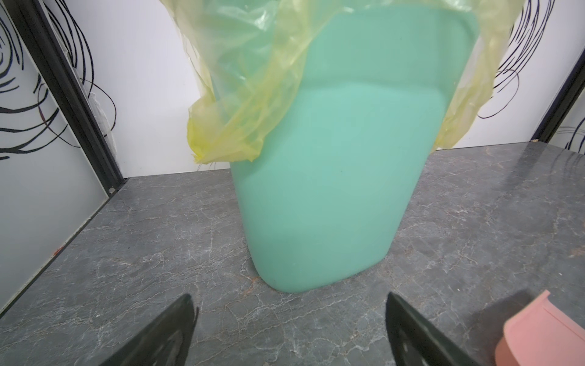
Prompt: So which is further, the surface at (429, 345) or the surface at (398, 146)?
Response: the surface at (398, 146)

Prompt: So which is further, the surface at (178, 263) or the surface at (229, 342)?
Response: the surface at (178, 263)

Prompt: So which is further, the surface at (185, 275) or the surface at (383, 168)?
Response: the surface at (185, 275)

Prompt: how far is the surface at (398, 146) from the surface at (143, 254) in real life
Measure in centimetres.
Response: 32.9 centimeters

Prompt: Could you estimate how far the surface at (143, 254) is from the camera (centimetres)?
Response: 27.8 centimeters

